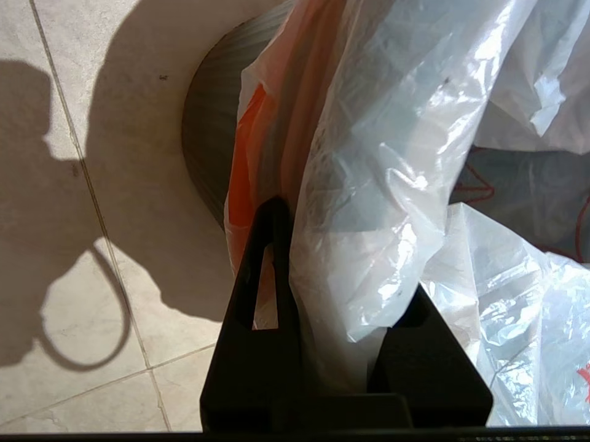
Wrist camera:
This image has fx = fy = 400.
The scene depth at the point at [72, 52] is 0.285 metres.
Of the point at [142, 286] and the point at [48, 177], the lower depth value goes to the point at [48, 177].
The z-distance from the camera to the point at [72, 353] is 0.330 metres.
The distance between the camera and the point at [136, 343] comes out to 0.353 metres.
